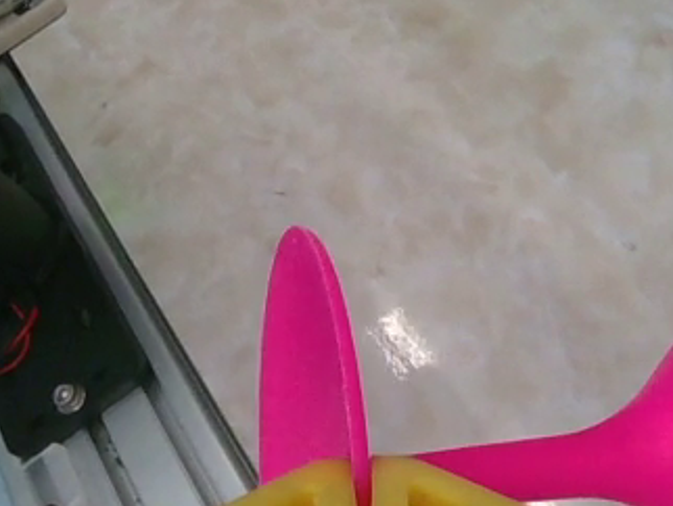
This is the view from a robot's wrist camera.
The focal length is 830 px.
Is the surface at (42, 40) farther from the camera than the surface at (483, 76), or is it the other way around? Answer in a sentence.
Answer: Checking the surface at (42, 40) against the surface at (483, 76), the farther from the camera turns out to be the surface at (42, 40).
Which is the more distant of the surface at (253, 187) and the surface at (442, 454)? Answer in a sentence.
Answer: Out of the surface at (253, 187) and the surface at (442, 454), the one further from the camera is the surface at (253, 187).
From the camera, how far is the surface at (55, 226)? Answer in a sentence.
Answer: The distance from the camera to the surface at (55, 226) comes out to 404 mm.
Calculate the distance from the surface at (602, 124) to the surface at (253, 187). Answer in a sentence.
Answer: The vector from the surface at (602, 124) to the surface at (253, 187) has a length of 167 mm.
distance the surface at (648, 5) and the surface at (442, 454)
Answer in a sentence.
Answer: The distance from the surface at (648, 5) to the surface at (442, 454) is 331 mm.
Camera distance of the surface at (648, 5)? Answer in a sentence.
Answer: Along the camera's viewing axis, the surface at (648, 5) is 387 mm out.
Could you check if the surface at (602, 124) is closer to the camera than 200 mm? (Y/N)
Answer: N
